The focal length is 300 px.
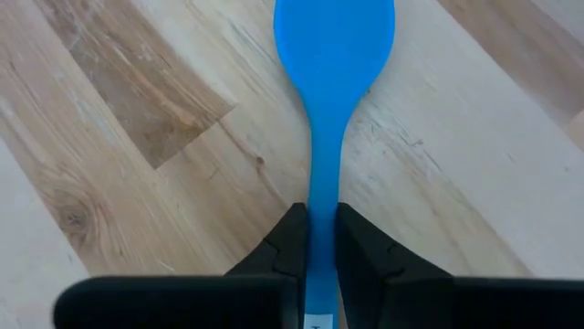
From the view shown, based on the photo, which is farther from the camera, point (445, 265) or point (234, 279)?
point (445, 265)

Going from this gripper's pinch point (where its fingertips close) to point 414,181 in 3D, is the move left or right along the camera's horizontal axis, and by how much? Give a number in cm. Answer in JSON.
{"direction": "right", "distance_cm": 2.5}

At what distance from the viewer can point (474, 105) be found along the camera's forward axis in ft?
0.29

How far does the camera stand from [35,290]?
0.09 metres

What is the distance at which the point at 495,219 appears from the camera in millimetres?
86

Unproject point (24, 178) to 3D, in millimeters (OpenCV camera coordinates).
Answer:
(-86, 4, 94)

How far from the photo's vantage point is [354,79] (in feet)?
0.28

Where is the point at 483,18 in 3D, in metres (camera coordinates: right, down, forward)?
(0.058, -0.045, 0.090)

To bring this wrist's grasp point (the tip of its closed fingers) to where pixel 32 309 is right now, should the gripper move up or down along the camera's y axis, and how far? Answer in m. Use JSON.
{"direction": "down", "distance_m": 0.026}

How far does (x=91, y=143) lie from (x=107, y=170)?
0.39 inches

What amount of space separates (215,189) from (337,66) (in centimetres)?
5.1

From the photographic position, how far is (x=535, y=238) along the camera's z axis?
3.34 inches

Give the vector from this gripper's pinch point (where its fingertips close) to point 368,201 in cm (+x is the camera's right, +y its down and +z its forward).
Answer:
(1.2, -0.8, -2.1)

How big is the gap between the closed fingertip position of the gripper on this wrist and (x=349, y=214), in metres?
0.02

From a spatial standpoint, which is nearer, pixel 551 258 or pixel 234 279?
pixel 234 279

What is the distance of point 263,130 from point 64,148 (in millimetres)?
64

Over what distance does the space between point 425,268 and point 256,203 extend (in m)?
0.05

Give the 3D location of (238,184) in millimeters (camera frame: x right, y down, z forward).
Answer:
(-17, 5, 90)

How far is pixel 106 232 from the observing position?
0.09 m

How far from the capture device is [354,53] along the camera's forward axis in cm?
8.4

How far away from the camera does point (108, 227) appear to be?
91 mm

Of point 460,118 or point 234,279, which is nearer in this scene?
point 234,279

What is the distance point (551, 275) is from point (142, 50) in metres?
0.14

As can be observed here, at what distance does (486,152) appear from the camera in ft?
0.28
